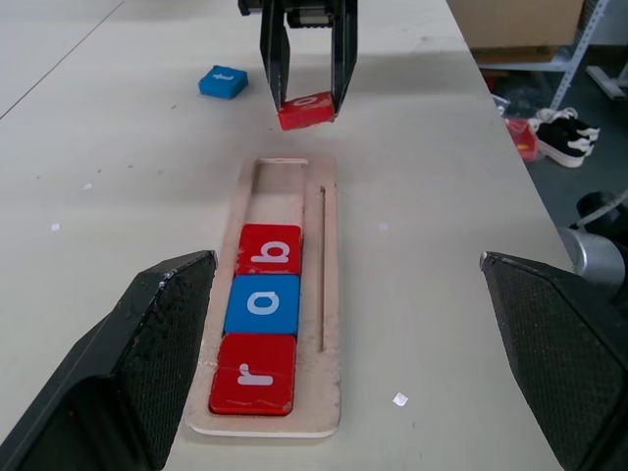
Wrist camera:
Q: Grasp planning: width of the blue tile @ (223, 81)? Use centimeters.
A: That'd be about 3.4 cm.
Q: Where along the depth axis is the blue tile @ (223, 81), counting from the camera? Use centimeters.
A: It's 29.9 cm away.
